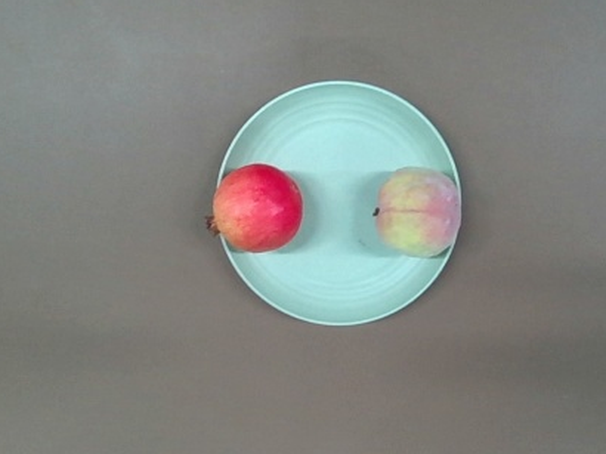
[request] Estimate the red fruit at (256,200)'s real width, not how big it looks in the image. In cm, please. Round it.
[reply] 8 cm
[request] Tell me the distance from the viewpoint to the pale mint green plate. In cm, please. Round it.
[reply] 53 cm
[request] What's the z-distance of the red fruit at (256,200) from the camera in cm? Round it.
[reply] 47 cm
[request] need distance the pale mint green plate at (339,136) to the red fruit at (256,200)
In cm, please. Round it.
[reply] 11 cm
